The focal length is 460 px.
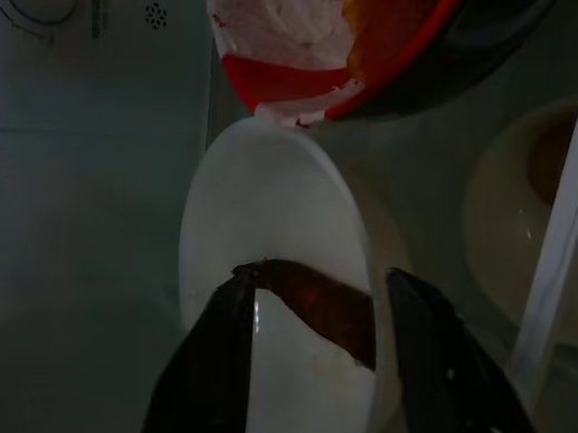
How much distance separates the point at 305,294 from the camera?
19.1 cm

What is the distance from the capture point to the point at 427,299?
8.6cm

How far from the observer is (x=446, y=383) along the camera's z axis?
71 millimetres

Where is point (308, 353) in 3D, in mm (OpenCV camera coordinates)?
(9, 67, 221)

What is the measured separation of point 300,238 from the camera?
21.4cm

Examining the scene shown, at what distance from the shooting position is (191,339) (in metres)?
0.080

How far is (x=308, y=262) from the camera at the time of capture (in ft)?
0.690

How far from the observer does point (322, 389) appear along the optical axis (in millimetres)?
209

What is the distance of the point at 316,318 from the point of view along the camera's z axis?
7.33 inches

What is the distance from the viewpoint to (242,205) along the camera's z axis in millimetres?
230
